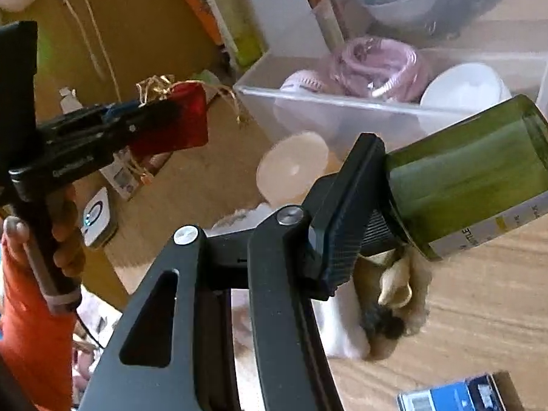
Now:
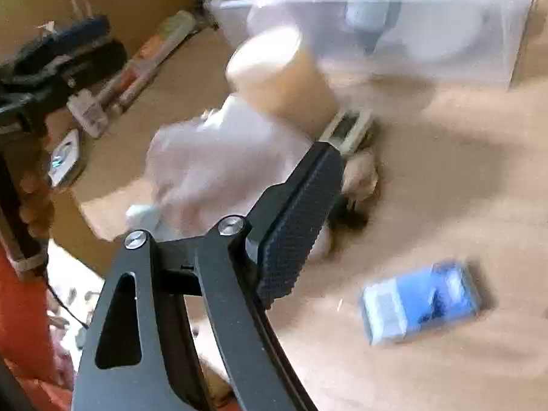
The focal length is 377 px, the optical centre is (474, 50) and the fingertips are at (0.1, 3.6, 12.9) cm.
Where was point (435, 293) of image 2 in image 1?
[469, 400]
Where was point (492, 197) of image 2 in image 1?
[522, 307]
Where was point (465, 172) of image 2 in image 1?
[497, 282]
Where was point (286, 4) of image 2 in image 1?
[311, 102]
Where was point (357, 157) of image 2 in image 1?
[392, 268]
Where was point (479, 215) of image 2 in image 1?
[508, 325]
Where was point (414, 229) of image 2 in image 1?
[447, 339]
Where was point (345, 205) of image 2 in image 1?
[383, 313]
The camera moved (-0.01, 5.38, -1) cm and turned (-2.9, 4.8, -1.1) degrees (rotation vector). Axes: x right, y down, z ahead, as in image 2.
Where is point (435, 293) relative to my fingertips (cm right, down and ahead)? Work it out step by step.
Match in image 1: (469, 400)
Lens distortion: too large to triangulate
Estimated depth ≈ 13.5 cm
Right of the camera ≈ -1.6 cm
Down from the camera ≈ 10.3 cm
From the fingertips = (right, down, depth) - fingertips = (-1.6, 10.3, 13.5) - (0.1, 3.6, 12.9) = (-1.7, 6.7, 0.6) cm
Between the fingers? no
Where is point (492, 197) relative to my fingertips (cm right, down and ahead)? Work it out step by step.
Match in image 1: (522, 307)
Lens distortion: too large to triangulate
Estimated depth ≈ 17.9 cm
Right of the camera ≈ 0.9 cm
Down from the camera ≈ 7.4 cm
From the fingertips = (right, down, depth) - fingertips = (0.9, 7.4, 17.9) - (0.1, 3.6, 12.9) = (0.8, 3.8, 5.0) cm
Between the fingers? no
